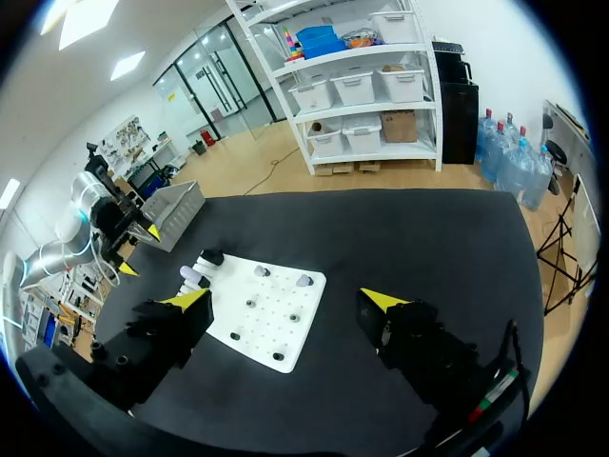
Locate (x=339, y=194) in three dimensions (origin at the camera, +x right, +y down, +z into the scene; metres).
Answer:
(0.098, -0.057, 0.410)

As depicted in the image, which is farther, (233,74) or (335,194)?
(233,74)

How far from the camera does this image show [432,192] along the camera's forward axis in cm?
31.7

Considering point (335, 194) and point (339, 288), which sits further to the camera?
point (335, 194)

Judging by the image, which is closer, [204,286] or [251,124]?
[204,286]

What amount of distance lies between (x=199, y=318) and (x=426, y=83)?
177.6 centimetres

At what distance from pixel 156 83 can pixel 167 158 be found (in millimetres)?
2022

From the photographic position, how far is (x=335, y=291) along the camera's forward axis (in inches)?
10.91

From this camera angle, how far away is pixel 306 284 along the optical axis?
0.293m

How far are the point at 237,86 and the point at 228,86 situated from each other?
55.7 centimetres

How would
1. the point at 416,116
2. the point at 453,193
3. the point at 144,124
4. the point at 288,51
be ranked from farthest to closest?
the point at 144,124 > the point at 416,116 > the point at 288,51 > the point at 453,193

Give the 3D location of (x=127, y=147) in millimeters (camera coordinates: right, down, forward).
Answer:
(-3386, -1541, 2880)

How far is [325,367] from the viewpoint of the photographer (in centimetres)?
20.7

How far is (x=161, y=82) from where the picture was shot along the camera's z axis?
10.129 feet

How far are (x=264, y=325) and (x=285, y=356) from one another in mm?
62

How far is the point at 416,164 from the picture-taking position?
1426 millimetres

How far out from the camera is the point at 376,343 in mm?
74

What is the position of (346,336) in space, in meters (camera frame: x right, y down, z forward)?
(0.072, 0.150, 0.226)

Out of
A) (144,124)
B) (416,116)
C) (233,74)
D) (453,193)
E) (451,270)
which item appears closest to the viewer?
(451,270)

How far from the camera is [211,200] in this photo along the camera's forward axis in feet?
2.017

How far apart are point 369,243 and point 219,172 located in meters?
2.881

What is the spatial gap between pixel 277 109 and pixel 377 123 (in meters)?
2.550

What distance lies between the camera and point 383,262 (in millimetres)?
277
